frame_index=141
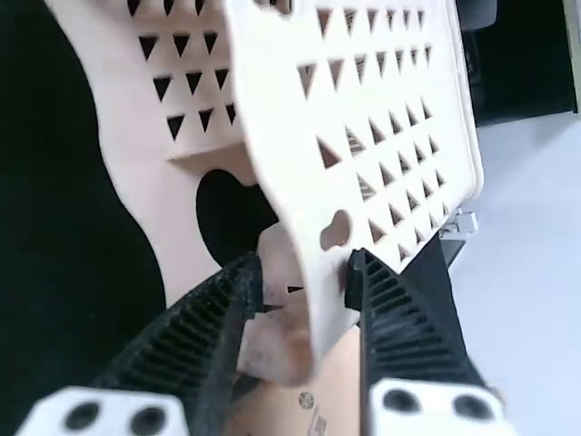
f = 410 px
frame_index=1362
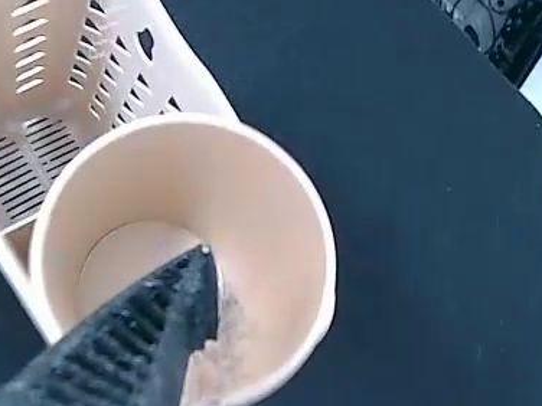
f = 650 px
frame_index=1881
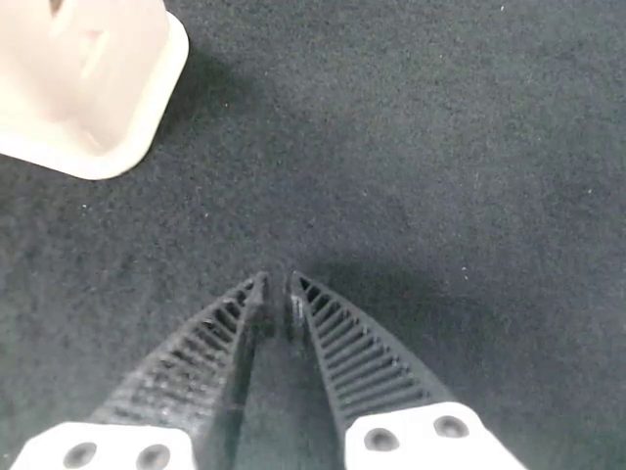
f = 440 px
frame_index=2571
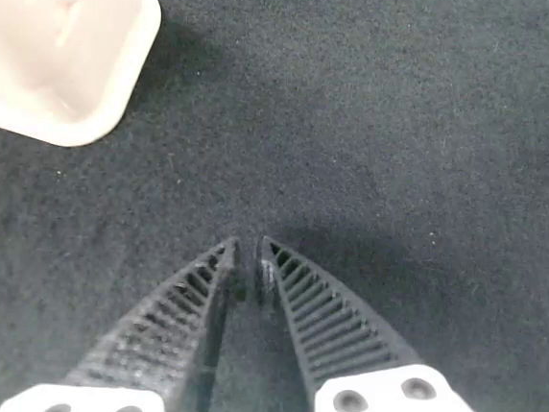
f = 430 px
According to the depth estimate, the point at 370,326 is 9.2 centimeters from the camera.
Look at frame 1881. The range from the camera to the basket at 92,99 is 12.2 centimeters.
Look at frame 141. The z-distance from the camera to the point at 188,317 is 10.3 centimeters.
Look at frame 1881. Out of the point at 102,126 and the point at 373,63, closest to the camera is the point at 102,126.
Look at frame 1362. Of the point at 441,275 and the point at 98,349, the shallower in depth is the point at 98,349.
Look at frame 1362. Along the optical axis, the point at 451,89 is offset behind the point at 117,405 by 33.1 centimeters.
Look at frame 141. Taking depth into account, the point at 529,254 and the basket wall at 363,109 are 120.8 centimeters apart.
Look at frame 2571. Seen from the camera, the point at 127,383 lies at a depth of 7.9 centimeters.
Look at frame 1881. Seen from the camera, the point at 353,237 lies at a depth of 14.8 centimeters.
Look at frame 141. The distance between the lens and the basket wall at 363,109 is 17.7 centimeters.
